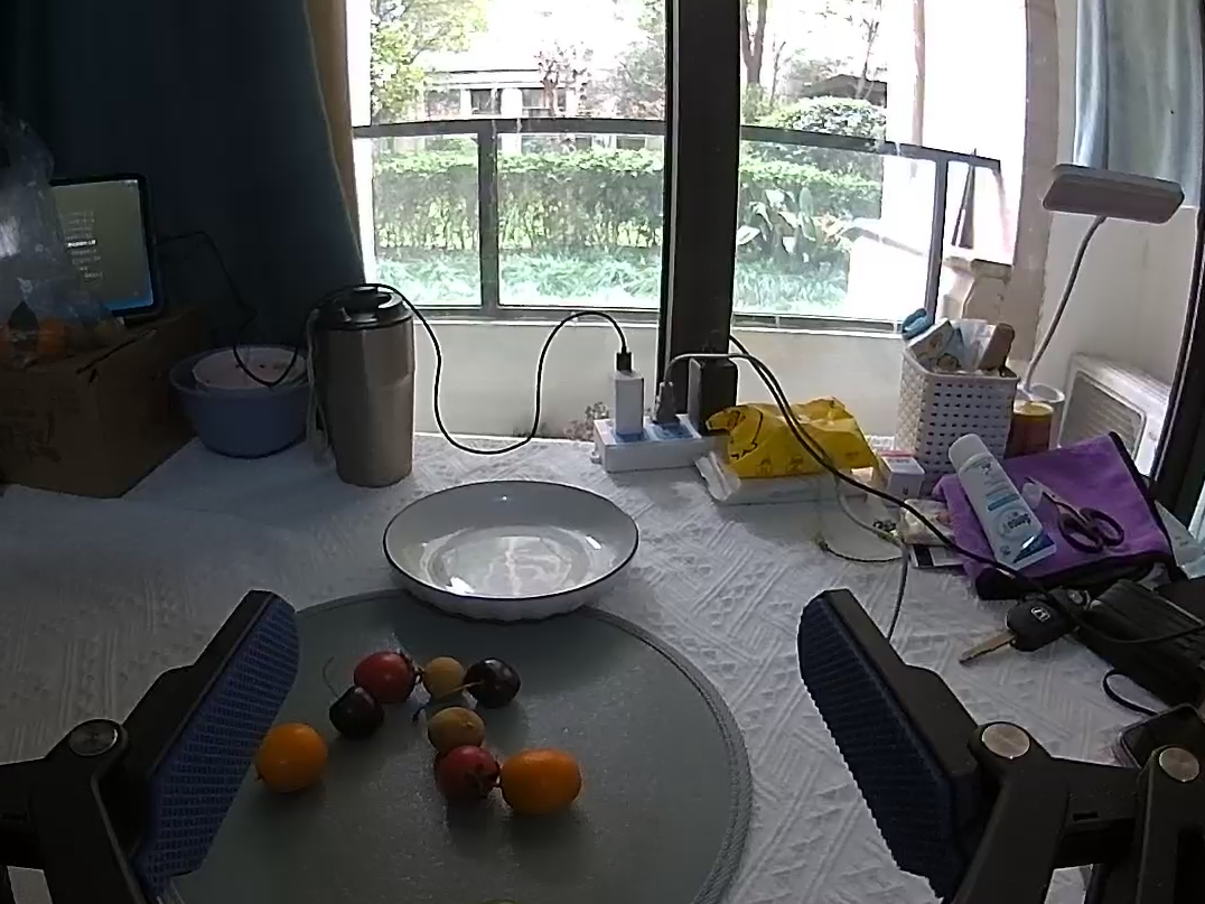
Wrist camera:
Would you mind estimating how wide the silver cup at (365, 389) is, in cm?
roughly 9.0 centimeters

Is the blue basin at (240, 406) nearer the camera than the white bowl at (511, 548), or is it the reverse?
I'd say the white bowl.

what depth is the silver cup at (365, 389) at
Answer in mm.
572 millimeters or so.

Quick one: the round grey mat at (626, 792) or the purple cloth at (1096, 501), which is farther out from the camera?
It's the purple cloth.

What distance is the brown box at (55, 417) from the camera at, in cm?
50.9 centimeters from the camera.

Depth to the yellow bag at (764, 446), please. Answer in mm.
553 millimeters.

